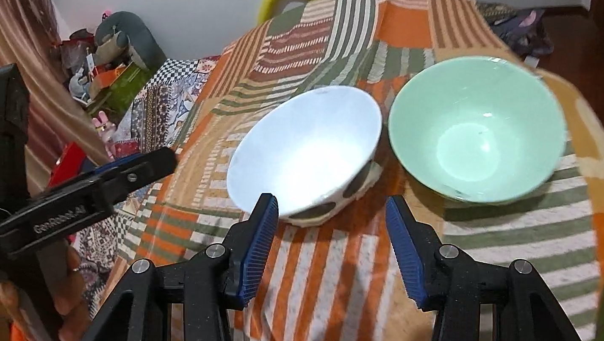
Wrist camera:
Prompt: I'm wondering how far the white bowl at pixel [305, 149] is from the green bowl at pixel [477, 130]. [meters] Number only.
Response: 0.170

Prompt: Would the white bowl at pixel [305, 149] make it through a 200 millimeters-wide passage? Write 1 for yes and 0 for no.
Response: 1

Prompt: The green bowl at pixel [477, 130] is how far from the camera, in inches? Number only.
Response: 8.6

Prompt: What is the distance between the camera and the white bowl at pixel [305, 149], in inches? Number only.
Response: 10.4

